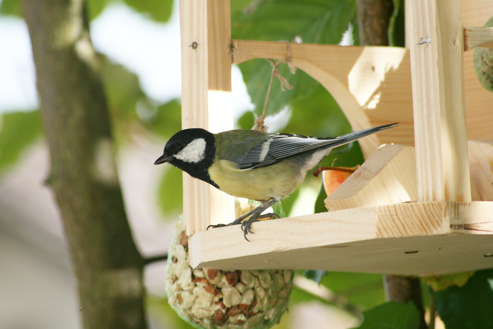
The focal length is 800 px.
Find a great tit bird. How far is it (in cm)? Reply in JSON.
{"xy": [253, 163], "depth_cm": 48.2}
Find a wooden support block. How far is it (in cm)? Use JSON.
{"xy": [379, 180], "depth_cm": 40.3}
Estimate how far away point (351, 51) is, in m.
0.512
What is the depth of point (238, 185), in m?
0.472
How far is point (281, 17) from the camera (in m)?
0.612
